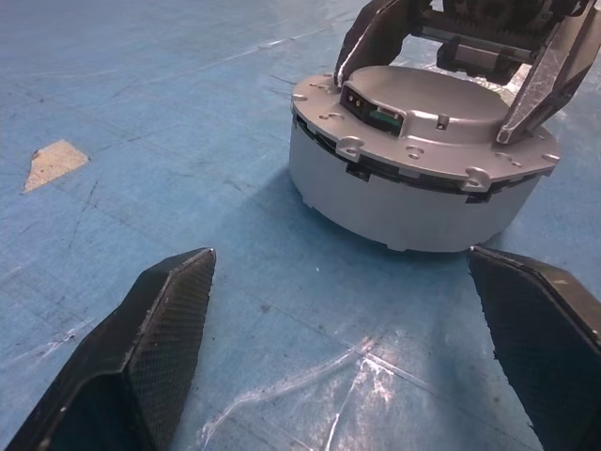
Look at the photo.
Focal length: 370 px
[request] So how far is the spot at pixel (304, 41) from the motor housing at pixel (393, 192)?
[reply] around 25.1 cm
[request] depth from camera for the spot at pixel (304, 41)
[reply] around 31.0 cm
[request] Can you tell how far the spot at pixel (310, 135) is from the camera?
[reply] around 11.8 cm
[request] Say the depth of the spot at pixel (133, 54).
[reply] around 25.2 cm
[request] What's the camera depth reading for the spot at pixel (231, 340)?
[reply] around 10.2 cm
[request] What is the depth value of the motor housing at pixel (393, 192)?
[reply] around 10.7 cm
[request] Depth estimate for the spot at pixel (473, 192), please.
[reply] around 10.4 cm
